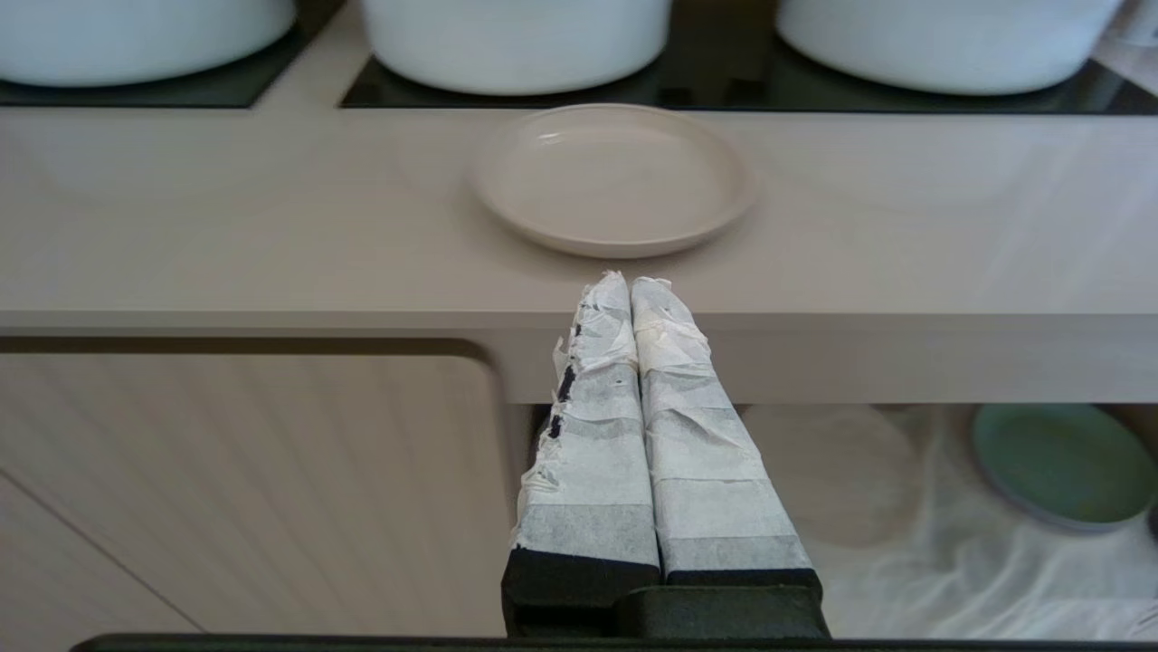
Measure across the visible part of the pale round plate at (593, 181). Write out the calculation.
Real size ~ 19.6 cm
Edges: (472, 181), (754, 181)
Size in pixels = 754 - 472 = 282 px
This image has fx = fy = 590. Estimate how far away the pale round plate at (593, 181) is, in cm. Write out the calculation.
Depth = focal length * real size / size in pixels = 590 * 19.6 / 282 = 41.0 cm
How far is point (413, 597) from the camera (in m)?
0.614
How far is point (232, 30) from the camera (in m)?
0.568
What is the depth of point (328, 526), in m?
0.505
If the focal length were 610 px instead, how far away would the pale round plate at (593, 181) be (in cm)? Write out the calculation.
Depth = focal length * real size / size in pixels = 610 * 19.6 / 282 = 42.4 cm
